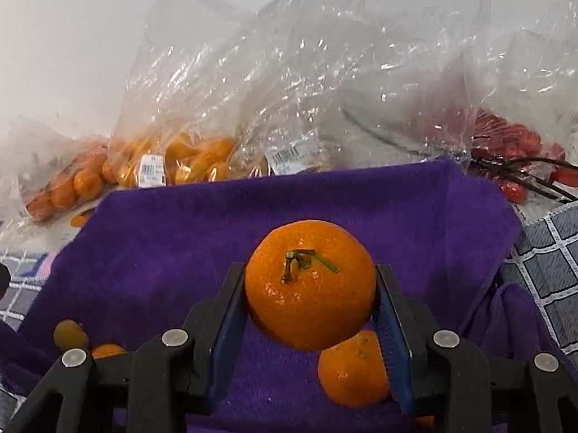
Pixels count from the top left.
Any idea how wide the orange fruit near x=308, y=275 is? Answer in millimetres.
approximately 40 millimeters
